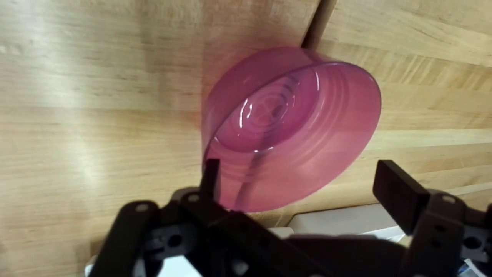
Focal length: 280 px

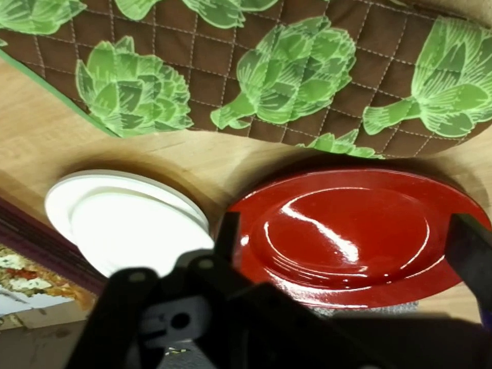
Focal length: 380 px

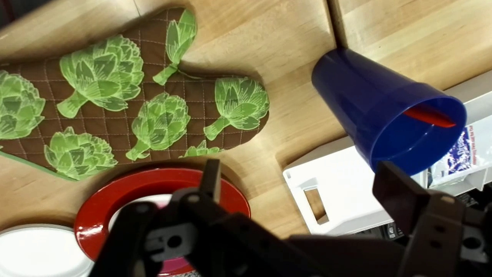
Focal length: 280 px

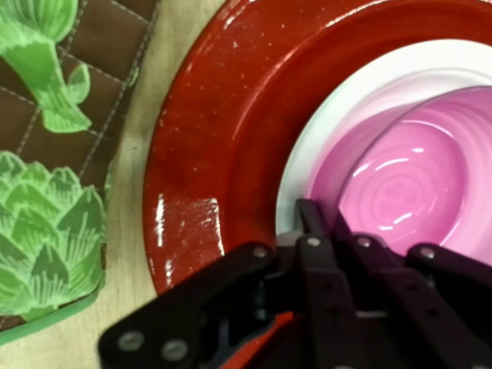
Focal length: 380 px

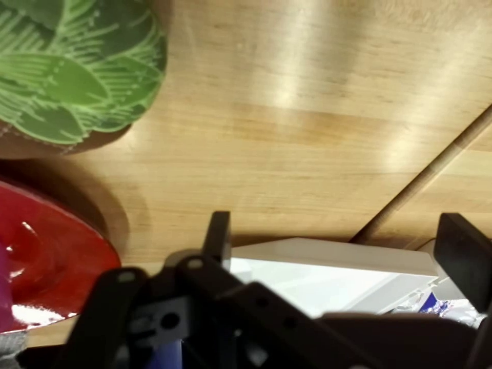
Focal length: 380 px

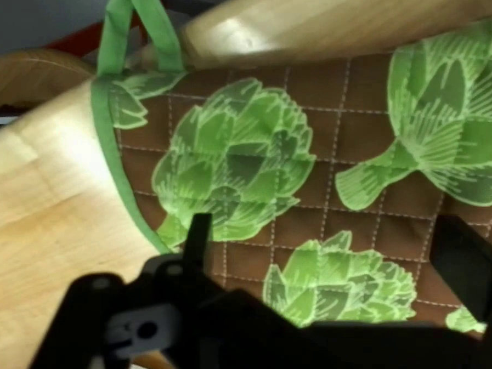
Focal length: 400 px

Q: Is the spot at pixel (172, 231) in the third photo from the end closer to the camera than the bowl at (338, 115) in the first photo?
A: yes
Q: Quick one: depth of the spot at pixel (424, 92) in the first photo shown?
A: 26.9 cm
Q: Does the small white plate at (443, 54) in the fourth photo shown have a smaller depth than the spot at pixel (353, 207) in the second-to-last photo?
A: yes
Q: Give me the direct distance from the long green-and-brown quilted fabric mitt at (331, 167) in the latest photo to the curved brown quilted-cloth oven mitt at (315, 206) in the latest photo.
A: 1.9 cm
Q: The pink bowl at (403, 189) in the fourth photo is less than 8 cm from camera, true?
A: no
